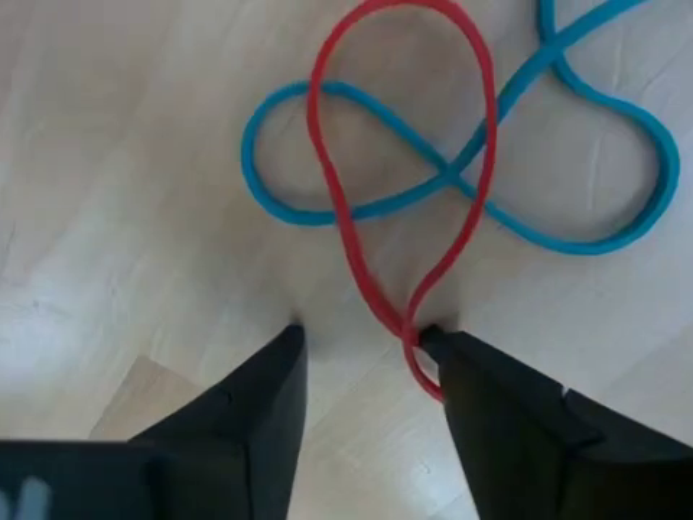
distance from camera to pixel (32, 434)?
0.124 m

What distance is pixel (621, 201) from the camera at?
0.096 m

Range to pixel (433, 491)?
0.135 m

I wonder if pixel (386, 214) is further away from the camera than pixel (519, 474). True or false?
true

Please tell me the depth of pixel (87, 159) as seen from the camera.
0.090 m

